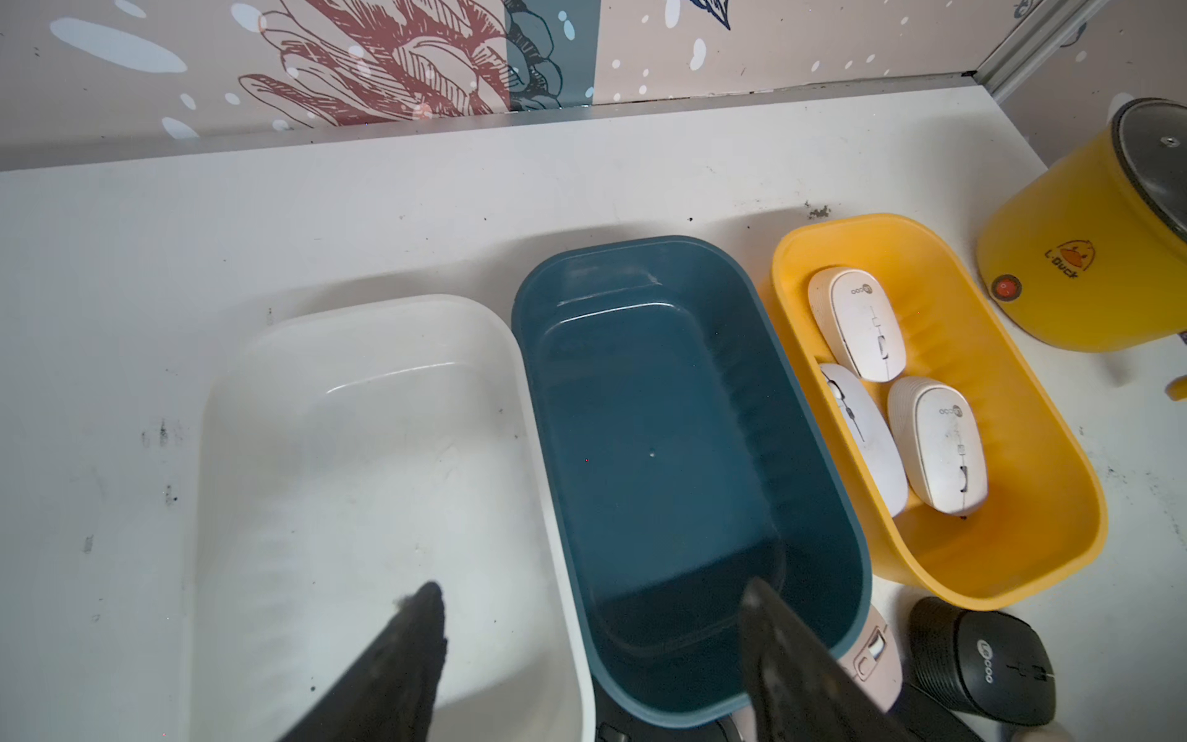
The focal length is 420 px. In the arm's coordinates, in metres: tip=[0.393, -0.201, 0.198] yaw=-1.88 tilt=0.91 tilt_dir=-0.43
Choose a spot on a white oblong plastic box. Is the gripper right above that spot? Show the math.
White oblong plastic box: pixel (361, 319)
Where the gripper would land: (553, 584)
Error right in the image ≈ -0.116 m
Error up in the image ≈ 0.129 m
Image right, in the arm's axes = (cos(yaw), sin(yaw)) = (cos(-1.88), sin(-1.88)) = (-0.304, -0.953)
Image up, in the arm's axes = (-sin(yaw), cos(yaw)) = (0.953, -0.304)
Move = error right × image right + error up × image up = -0.116 × (-0.304, -0.953) + 0.129 × (0.953, -0.304) = (0.158, 0.071) m
New position = tip + move = (0.393, -0.201) + (0.158, 0.071) = (0.551, -0.130) m
Distance to move = √(0.158² + 0.071²) = 0.173 m
Lined up (within 0.02 m)? 0.173 ≥ 0.02, so no
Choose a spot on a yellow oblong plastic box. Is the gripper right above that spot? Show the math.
Yellow oblong plastic box: pixel (1042, 463)
Where the gripper would land: (553, 584)
Error right in the image ≈ 0.339 m
Error up in the image ≈ 0.067 m
Image right, in the arm's axes = (cos(yaw), sin(yaw)) = (cos(-1.88), sin(-1.88)) = (-0.304, -0.953)
Image up, in the arm's axes = (-sin(yaw), cos(yaw)) = (0.953, -0.304)
Move = error right × image right + error up × image up = 0.339 × (-0.304, -0.953) + 0.067 × (0.953, -0.304) = (-0.039, -0.343) m
New position = tip + move = (0.393, -0.201) + (-0.039, -0.343) = (0.354, -0.544) m
Distance to move = √((-0.039)² + (-0.343)²) = 0.345 m
Lined up (within 0.02 m)? 0.345 ≥ 0.02, so no
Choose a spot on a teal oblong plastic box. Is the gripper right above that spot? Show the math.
Teal oblong plastic box: pixel (641, 247)
Where the gripper would land: (553, 584)
Error right in the image ≈ 0.052 m
Error up in the image ≈ 0.191 m
Image right, in the arm's axes = (cos(yaw), sin(yaw)) = (cos(-1.88), sin(-1.88)) = (-0.304, -0.953)
Image up, in the arm's axes = (-sin(yaw), cos(yaw)) = (0.953, -0.304)
Move = error right × image right + error up × image up = 0.052 × (-0.304, -0.953) + 0.191 × (0.953, -0.304) = (0.166, -0.108) m
New position = tip + move = (0.393, -0.201) + (0.166, -0.108) = (0.559, -0.309) m
Distance to move = √(0.166² + (-0.108)²) = 0.198 m
Lined up (within 0.02 m)? 0.198 ≥ 0.02, so no
